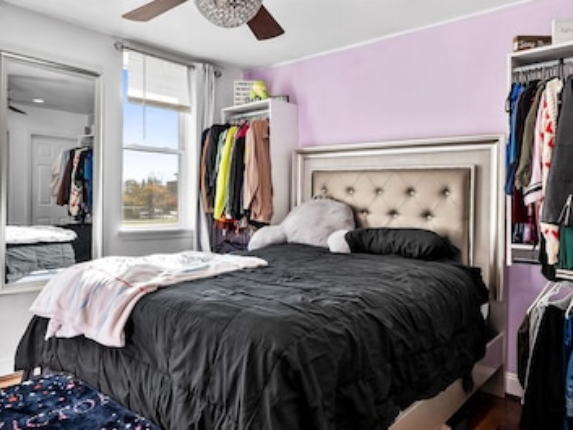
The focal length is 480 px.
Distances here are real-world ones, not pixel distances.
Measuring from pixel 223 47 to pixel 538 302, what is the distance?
9.14ft

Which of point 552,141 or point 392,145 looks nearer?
point 552,141

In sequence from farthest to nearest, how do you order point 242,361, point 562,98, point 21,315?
1. point 21,315
2. point 562,98
3. point 242,361

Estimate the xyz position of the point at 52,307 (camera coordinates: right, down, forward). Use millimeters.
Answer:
(-954, 378, 1852)

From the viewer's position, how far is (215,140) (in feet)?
12.9

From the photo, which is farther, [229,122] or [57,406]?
[229,122]

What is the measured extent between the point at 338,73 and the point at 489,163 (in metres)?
1.43

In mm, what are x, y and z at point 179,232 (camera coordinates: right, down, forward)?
(-913, 156, 3955)

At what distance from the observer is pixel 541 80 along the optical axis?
2.48m

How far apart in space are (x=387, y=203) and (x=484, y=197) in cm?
61

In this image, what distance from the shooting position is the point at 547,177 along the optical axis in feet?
7.21

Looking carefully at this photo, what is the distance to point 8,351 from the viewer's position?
2.85m

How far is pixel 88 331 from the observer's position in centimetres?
168

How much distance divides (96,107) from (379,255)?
218 cm

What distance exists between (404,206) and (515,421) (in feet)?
4.50

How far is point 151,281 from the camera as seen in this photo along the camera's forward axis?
1735mm

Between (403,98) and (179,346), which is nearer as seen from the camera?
(179,346)

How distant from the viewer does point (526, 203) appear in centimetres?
236

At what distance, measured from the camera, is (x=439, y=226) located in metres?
3.02

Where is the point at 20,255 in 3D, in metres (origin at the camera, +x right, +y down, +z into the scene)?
(-1.73, 0.26, 2.95)

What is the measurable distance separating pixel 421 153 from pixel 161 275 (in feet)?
6.66

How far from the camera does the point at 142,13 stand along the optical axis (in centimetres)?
230

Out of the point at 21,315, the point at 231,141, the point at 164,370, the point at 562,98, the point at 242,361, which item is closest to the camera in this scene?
the point at 242,361
